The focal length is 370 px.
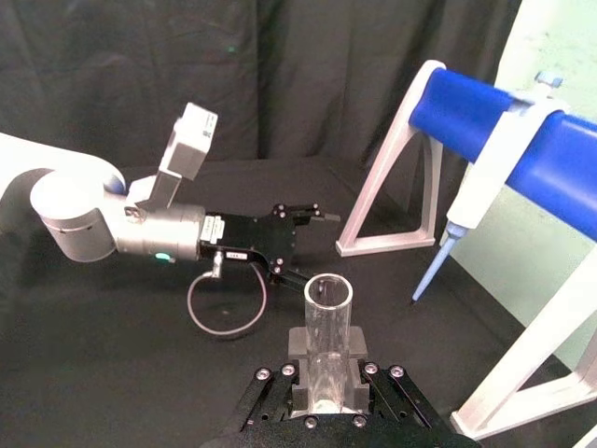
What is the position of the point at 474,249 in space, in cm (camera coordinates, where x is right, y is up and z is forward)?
(43.5, -6.2, 90.2)

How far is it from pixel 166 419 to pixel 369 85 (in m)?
0.690

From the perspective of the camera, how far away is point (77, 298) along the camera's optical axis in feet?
1.432

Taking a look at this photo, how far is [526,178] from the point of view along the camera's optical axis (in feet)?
1.011

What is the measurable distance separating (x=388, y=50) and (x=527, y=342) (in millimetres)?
620

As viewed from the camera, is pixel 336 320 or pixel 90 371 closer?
pixel 336 320

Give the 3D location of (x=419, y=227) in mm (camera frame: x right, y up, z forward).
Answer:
(211, -4, 638)

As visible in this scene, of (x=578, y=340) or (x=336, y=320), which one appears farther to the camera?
(x=578, y=340)

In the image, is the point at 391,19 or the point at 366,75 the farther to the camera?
the point at 366,75

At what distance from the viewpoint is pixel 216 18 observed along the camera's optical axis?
61.7 centimetres

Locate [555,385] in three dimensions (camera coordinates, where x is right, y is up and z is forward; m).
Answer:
(0.270, -0.169, 0.381)

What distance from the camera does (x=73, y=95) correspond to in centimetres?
64.1

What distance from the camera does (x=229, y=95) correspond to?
0.701 meters

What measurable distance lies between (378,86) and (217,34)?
337 millimetres

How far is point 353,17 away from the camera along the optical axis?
0.680 metres

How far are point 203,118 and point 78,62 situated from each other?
498 millimetres

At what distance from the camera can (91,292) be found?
0.445 meters

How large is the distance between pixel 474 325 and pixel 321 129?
0.513 meters

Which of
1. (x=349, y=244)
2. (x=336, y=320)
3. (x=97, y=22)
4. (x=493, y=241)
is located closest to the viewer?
(x=336, y=320)

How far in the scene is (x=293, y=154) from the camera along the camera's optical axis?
32.86 inches

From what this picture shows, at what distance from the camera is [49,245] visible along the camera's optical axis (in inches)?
20.05

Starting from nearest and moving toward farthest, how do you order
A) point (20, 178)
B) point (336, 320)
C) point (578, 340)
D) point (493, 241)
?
point (336, 320) < point (20, 178) < point (578, 340) < point (493, 241)

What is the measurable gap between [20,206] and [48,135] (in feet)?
1.268
